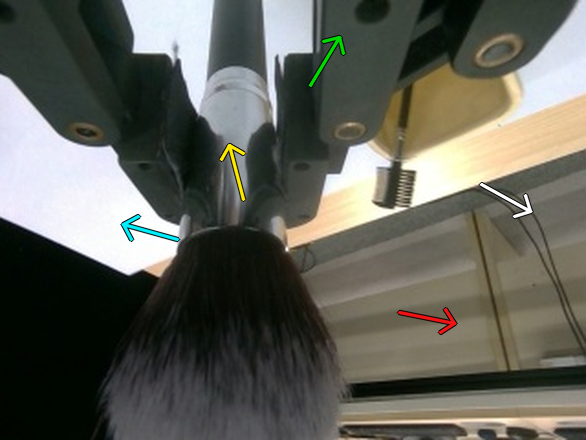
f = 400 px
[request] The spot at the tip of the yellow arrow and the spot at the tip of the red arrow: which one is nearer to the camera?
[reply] Pretty sure it's the spot at the tip of the yellow arrow.
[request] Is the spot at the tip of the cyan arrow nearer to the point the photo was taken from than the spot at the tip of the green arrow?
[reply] Nope.
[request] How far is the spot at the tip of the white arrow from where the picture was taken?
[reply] It's about 58.8 inches away.
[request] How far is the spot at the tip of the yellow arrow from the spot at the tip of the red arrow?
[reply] My estimate is 59.3 inches.
